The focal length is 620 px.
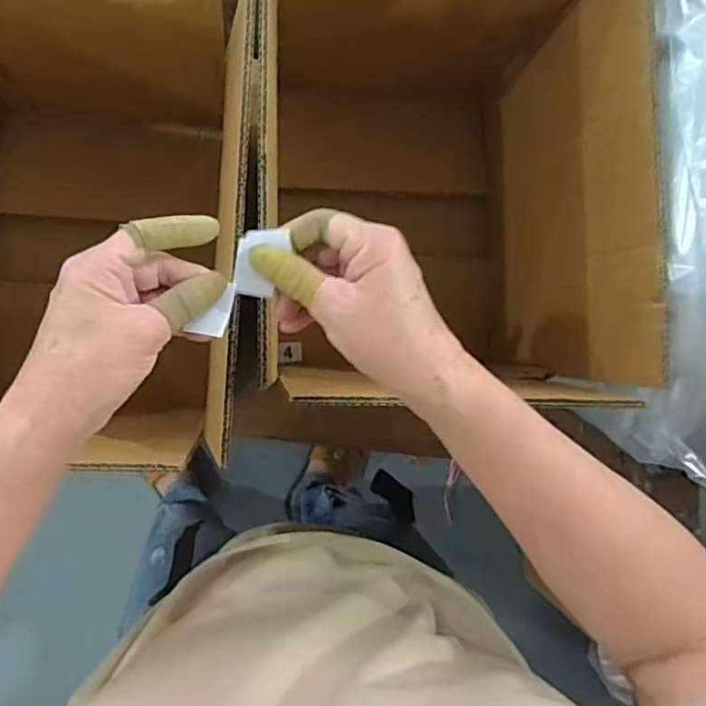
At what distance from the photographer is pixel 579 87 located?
1.828ft

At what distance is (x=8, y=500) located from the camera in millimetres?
311

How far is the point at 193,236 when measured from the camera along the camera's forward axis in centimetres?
35.3

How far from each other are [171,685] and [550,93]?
1.940ft

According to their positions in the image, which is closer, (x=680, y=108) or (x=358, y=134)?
(x=680, y=108)

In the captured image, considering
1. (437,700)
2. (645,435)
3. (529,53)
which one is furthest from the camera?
(529,53)

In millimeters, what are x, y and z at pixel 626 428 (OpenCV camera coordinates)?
(231, 59, 555)

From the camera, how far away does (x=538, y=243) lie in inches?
25.51

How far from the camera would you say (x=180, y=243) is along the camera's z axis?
0.351 metres

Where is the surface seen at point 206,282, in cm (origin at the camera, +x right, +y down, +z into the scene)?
(-8.5, -4.3, 34.7)

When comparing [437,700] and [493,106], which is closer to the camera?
[437,700]

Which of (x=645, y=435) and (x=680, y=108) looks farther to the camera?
(x=645, y=435)

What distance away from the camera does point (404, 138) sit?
0.744 meters

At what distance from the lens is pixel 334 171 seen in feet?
2.480

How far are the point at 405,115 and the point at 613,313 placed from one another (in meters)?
0.352

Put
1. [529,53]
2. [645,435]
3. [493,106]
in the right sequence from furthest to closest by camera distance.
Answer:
[493,106]
[529,53]
[645,435]

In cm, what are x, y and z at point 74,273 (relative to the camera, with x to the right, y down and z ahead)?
(-15.0, -4.4, 31.6)

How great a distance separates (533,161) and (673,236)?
21.9 cm

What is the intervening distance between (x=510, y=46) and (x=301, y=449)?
3.023ft

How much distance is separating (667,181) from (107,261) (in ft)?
1.338

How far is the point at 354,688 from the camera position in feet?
1.027

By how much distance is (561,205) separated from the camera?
0.602 metres

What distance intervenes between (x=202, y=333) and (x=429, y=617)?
0.231 m
